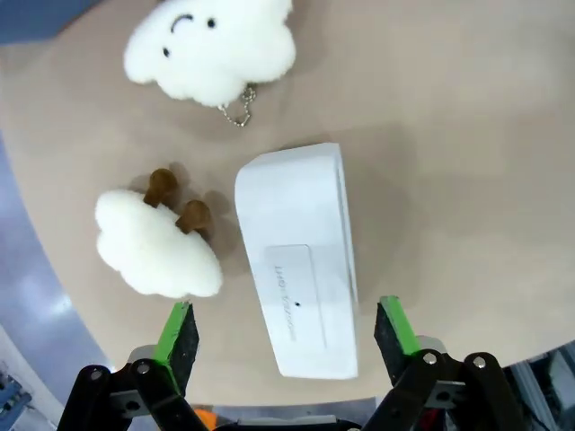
How far back from the lens is the plush toy at 156,256? Answer in centimeters. No need to be exact. Use a full sentence.
Answer:
The z-distance from the camera to the plush toy at 156,256 is 20 centimetres.
what depth is point 499,106 at
Answer in centimeters. No need to be exact. Use a full sentence.
Answer:
From the lens, point 499,106 is about 17 centimetres away.
How far back from the cloud plush at 211,44 is point 284,339 along the optical axis? Answer in centimeters. No need to be exact. Use a full sentence.
Answer:
The difference in camera distance, point 284,339 minus the cloud plush at 211,44, is 3 centimetres.
Identify the one closer to the camera: point 334,403 or the digital clock at 300,259. Use a full sentence.
Answer:
Looking at point 334,403 and the digital clock at 300,259, what sits nearer the lens is the digital clock at 300,259.
Determine the distance from the plush toy at 156,256 to the cloud plush at 211,44. Answer in centimeters. No need to be exact. Use a full sentence.
Answer:
The distance from the plush toy at 156,256 to the cloud plush at 211,44 is 14 centimetres.
What depth would a depth sensor at the camera report for point 431,173? Answer in centimeters. No need to be exact. Use a full sentence.
Answer:
From the lens, point 431,173 is about 20 centimetres away.
I wonder if point 311,186 is further away from the camera than point 104,23. Yes or no?
Answer:
No
